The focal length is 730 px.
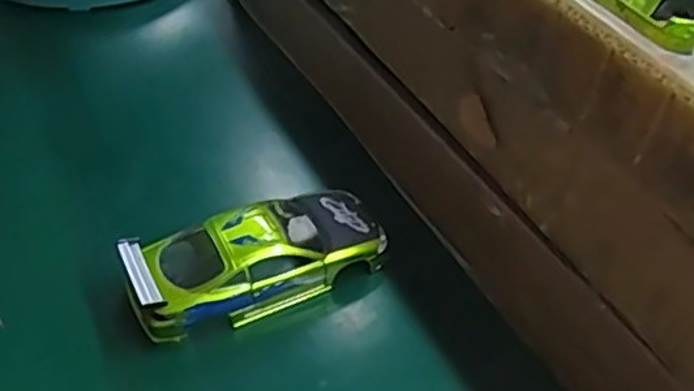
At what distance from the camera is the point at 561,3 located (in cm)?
28.4

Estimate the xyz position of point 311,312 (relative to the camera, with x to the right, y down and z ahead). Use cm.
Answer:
(-1.8, 5.9, 37.3)

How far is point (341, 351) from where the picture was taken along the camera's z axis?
0.747m

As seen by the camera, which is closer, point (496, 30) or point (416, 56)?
point (496, 30)

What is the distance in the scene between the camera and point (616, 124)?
10.74 inches

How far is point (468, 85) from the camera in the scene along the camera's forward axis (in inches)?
13.87

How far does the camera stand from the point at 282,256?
13.66 inches

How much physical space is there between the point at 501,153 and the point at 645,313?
9.5 centimetres

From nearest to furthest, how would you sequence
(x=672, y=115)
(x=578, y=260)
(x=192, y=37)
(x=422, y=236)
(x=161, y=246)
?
(x=672, y=115) < (x=578, y=260) < (x=161, y=246) < (x=192, y=37) < (x=422, y=236)

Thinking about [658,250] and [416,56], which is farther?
[416,56]

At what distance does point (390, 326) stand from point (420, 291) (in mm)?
50

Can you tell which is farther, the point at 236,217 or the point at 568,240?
the point at 236,217

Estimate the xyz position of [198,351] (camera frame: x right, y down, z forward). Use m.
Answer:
(-0.071, 0.075, 0.353)

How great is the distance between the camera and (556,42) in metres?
0.291

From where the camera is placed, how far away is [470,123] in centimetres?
35.3

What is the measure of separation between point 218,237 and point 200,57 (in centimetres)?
31.6

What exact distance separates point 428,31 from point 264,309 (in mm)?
158

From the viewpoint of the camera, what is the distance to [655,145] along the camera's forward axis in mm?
256

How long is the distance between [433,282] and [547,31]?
457 mm

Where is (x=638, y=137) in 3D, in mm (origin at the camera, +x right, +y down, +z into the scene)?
(104, -21, 262)

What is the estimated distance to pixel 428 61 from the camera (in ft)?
1.233

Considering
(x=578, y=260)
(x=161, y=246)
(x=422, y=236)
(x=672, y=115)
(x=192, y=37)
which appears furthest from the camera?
(x=422, y=236)

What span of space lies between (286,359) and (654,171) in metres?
0.536
